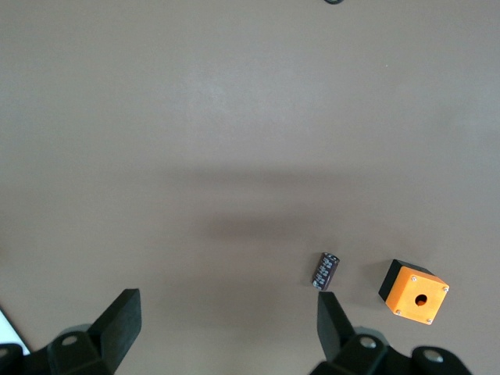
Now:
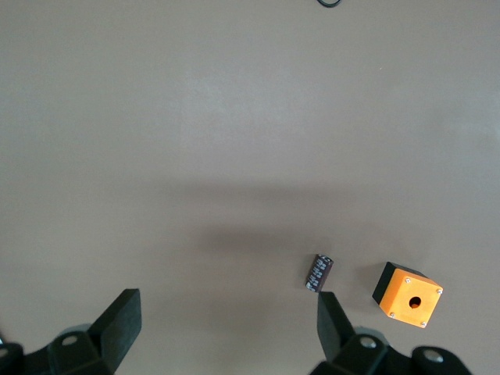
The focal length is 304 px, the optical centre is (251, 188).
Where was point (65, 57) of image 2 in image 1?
[69, 61]
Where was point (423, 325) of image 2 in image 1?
[429, 322]
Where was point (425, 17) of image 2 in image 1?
[432, 12]
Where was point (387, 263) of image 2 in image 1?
[394, 261]
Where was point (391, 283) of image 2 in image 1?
[397, 281]
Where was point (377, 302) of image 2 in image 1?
[383, 299]
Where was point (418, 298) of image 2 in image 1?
[424, 296]
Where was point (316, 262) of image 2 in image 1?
[322, 260]
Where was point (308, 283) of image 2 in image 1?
[315, 282]
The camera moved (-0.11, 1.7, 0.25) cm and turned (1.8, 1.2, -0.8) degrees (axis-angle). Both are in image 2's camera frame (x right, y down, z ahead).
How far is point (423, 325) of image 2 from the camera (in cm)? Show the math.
Match in image 1: (429, 322)
Lens distortion: small
With the camera's turn undone = (429, 322) rotated by (-1.8, -1.2, 0.8) degrees = (421, 334)
Parallax in y = 334 − 325 = 9 px, too small to triangulate
Depth ≈ 50.6 cm
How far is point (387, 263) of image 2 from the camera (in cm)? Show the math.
Match in image 1: (394, 261)
Lens distortion: small
With the camera's turn undone = (394, 261) rotated by (-1.8, -1.2, 0.8) degrees = (386, 272)
Parallax in y = 272 − 263 = 9 px, too small to triangulate
Depth ≈ 55.2 cm
